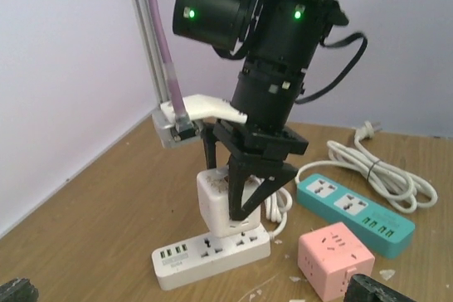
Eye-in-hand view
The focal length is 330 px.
Looking at this picture, how long is the white power strip seen at (x=196, y=259), in m?
Roughly 0.157 m at its longest.
How far should the jaws open to grab the white power strip seen at (x=196, y=259), in m?
0.055 m
What's the distance from my viewpoint to the pink cube socket, in m?
Maybe 0.360 m.
Tell me the distance between the camera and the white cube plug. Give it in m.
Approximately 0.345 m.
Give me the depth of the white power strip seen at (x=196, y=259). Give it in m.
Somewhere near 0.425 m.
